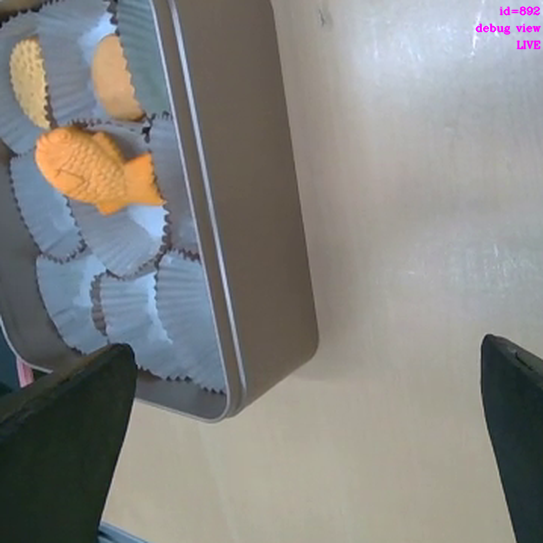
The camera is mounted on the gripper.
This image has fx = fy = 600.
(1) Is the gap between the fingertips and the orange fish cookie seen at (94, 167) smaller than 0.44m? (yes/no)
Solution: yes
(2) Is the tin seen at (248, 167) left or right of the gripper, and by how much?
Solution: 0.024m left
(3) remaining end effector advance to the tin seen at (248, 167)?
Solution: ~0.100m
